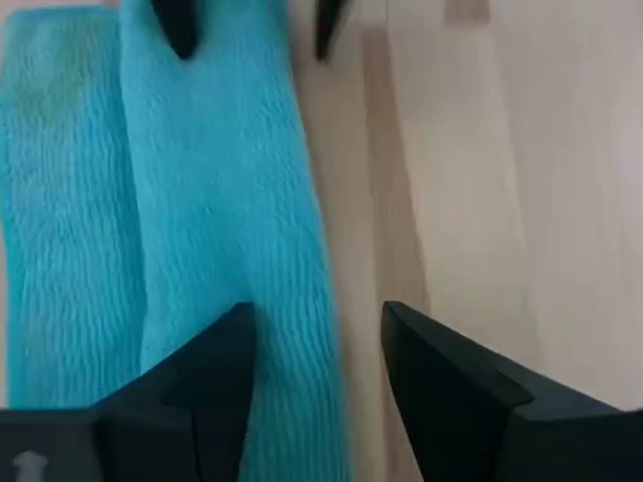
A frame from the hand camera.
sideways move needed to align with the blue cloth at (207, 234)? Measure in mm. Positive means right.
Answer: -29
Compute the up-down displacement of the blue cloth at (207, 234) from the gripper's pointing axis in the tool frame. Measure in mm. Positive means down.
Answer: -17
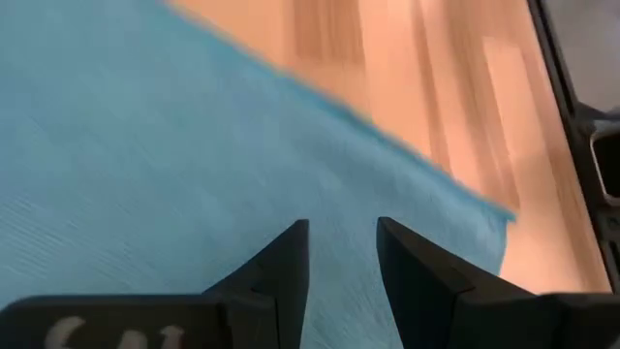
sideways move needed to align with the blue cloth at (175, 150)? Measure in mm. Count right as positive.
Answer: -75
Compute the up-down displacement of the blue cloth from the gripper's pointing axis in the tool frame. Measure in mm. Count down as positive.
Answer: -17
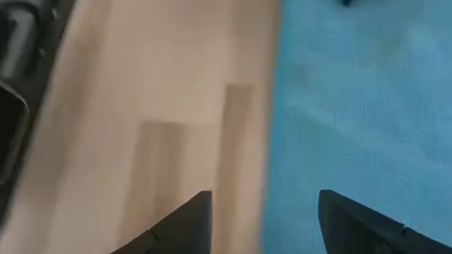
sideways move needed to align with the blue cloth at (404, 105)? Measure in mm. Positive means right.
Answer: 80
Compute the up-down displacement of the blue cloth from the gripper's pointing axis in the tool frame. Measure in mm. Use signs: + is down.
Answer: -20
